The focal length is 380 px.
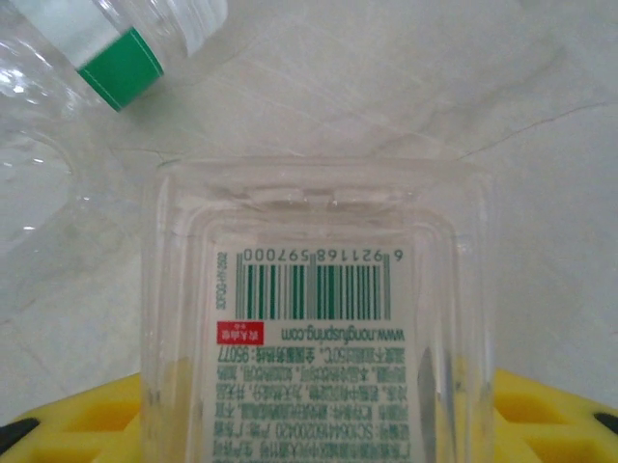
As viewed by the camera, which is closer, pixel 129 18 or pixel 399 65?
pixel 129 18

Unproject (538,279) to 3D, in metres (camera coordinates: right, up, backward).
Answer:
(0.075, -0.015, -0.120)

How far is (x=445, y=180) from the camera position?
12.5cm

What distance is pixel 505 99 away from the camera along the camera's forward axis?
128 mm

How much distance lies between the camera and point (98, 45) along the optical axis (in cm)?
9.4

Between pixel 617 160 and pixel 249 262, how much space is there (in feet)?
0.429

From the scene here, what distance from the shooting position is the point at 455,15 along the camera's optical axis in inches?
5.24

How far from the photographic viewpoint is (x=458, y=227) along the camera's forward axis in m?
0.121

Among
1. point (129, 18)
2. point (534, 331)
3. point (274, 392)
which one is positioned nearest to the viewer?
point (274, 392)

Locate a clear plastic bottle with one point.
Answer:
(319, 318)

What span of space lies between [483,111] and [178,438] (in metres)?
0.129

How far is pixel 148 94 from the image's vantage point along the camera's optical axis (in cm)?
13.4

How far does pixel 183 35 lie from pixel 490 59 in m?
0.102

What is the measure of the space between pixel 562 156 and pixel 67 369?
0.178m

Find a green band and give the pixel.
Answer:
(106, 58)

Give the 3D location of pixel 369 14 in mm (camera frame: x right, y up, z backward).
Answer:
(23, 78, -134)

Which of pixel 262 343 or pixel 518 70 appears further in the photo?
pixel 518 70

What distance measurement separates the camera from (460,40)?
0.432 feet

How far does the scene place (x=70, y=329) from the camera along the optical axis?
0.124 meters
